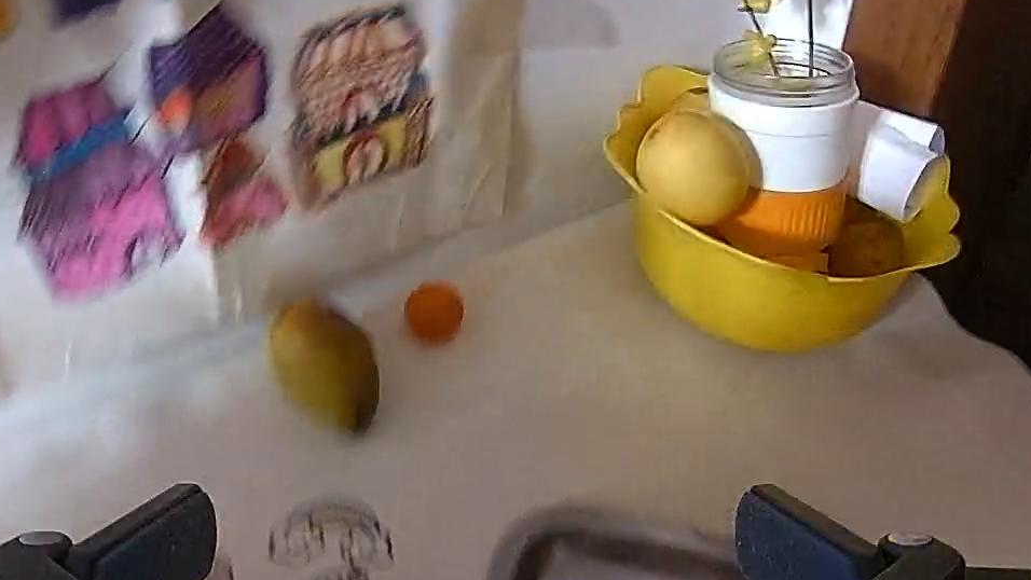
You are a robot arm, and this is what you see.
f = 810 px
The mango width? I need it in metres.
0.070 m
please estimate depth for the yellow bowl
I need it in metres.
0.393 m
